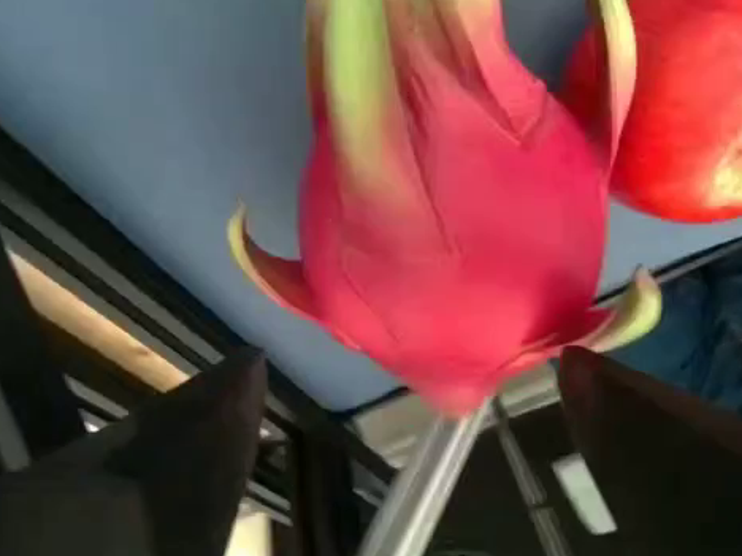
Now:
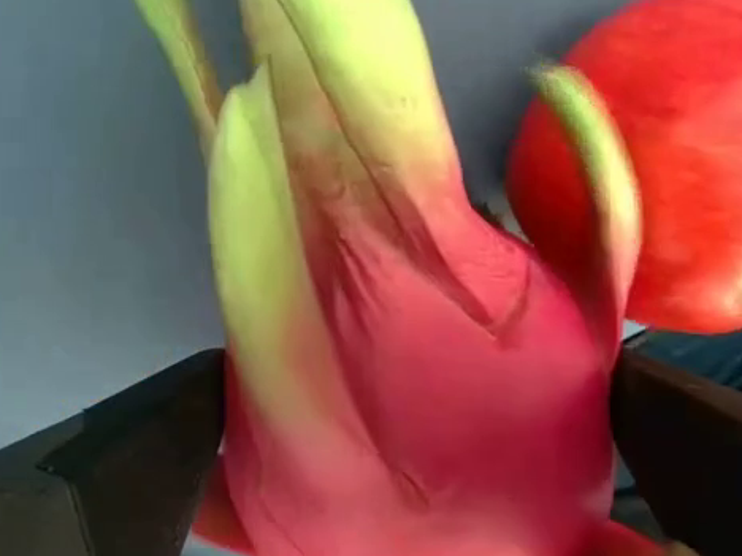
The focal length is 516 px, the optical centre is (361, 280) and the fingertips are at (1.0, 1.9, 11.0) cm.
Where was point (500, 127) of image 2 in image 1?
[553, 51]
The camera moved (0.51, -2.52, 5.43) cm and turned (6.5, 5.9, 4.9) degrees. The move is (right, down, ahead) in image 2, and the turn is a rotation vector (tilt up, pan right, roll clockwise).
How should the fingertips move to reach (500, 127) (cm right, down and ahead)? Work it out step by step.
In image 1: (553, 51)
Lens distortion: small
Corrected for the turn = (553, 51) rotated by (-6.5, -5.9, -4.9) degrees = (472, 111)
Shift in x = 472 − 500 = -28 px
Pixels from centre = 472 − 361 = 111 px
Depth = (focal length × move right − pixels from centre × move ahead) ÷ shift = (516 × 0.51 − 111 × 5.43) ÷ (-28) = (263.16 − 602.73) ÷ (-28) = -339.57 ÷ (-28) = 12.1 cm
Right of the camera = (x − centre x) × depth ÷ focal length = (500 − 361) × 12.1 ÷ 516 = 3.3 cm
Down from the camera = (y − centre y) × depth ÷ focal length = (127 − 280) × 12.1 ÷ 516 = -3.6 cm
Offset = (right, down, depth) − fingertips = (3.3, -3.6, 12.1) − (1.0, 1.9, 11.0) = (2.3, -5.5, 1.1) cm
Between the fingers? no
